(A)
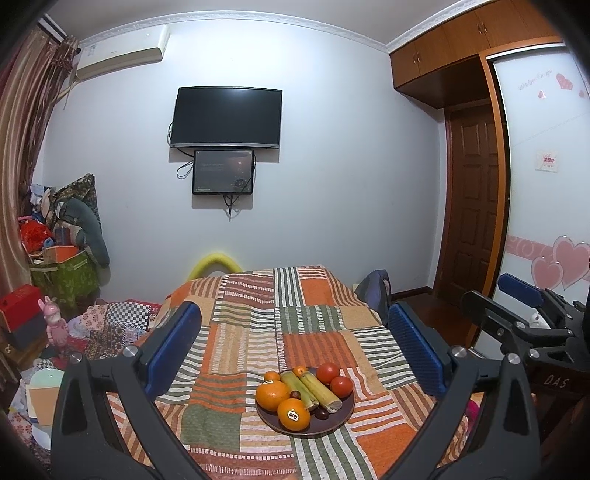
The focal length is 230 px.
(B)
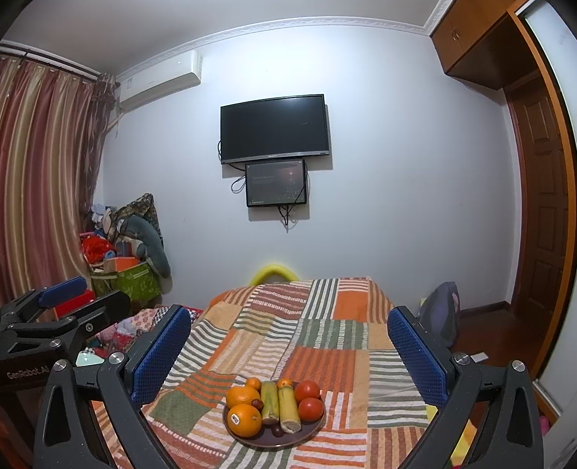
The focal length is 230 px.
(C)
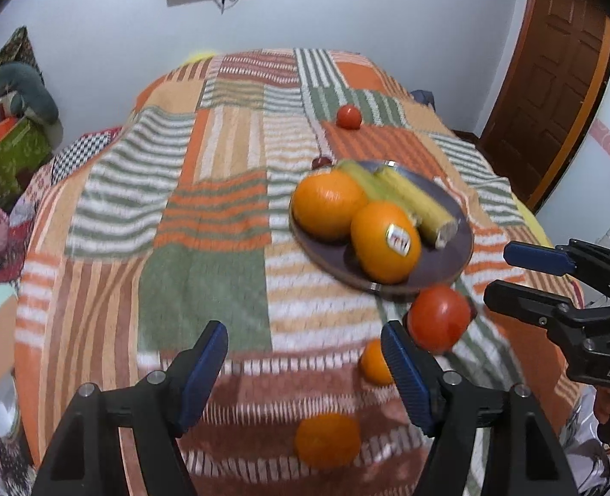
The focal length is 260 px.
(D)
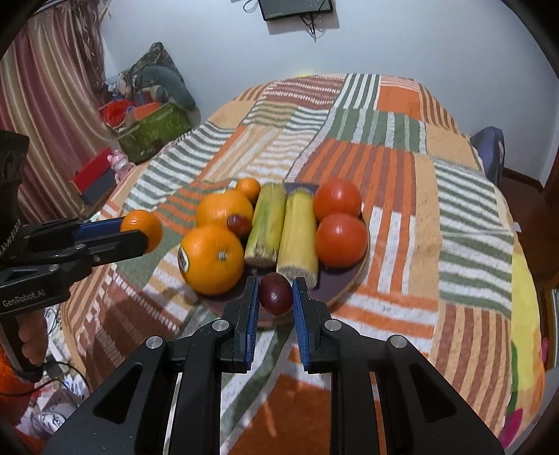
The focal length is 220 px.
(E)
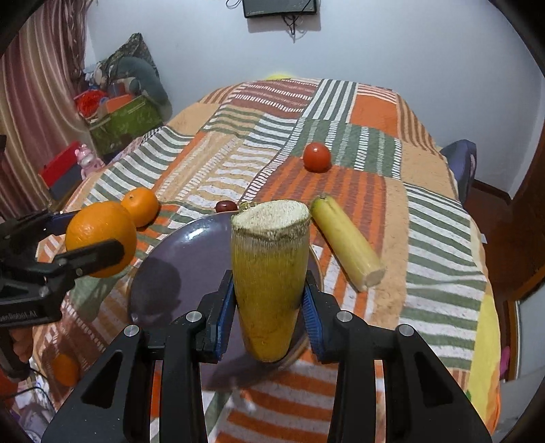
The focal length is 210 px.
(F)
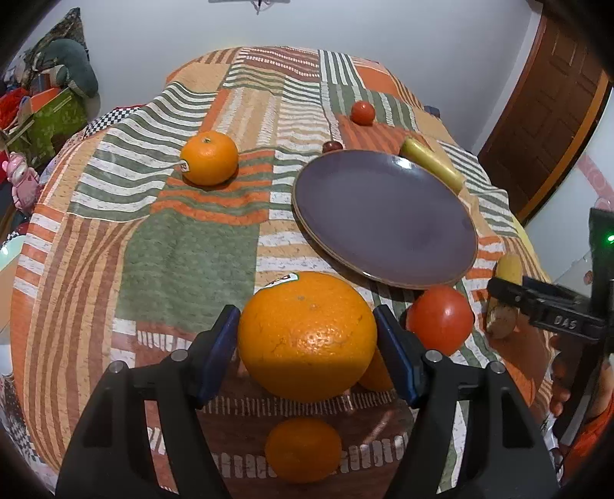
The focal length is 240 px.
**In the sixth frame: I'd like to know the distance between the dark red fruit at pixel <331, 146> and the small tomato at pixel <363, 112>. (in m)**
0.16

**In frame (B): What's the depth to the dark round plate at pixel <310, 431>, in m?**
0.29

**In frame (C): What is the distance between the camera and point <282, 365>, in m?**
0.17

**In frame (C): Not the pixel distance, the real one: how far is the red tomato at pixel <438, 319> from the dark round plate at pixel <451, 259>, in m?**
0.09

